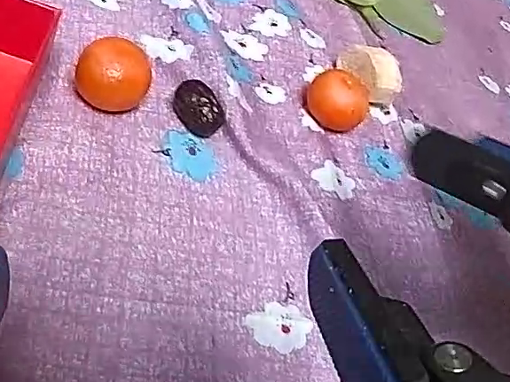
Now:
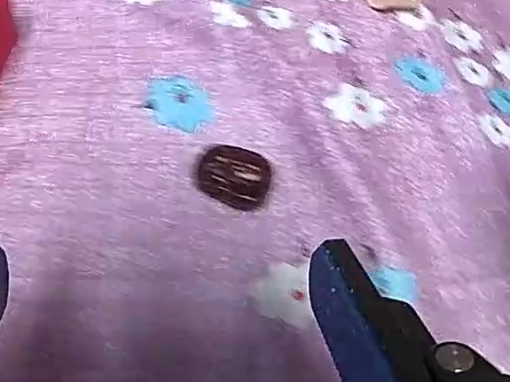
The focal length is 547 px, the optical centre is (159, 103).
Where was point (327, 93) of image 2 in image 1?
[313, 165]
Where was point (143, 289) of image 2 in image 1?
[161, 311]
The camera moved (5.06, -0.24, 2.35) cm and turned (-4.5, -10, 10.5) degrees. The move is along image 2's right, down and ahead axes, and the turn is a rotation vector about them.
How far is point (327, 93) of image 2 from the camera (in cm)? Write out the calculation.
Match in image 1: (313, 165)
Lens distortion: too large to triangulate
Estimated depth ≈ 21.7 cm
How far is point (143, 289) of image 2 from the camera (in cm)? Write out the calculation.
Match in image 1: (161, 311)
Lens distortion: too large to triangulate
Estimated depth ≈ 16.3 cm
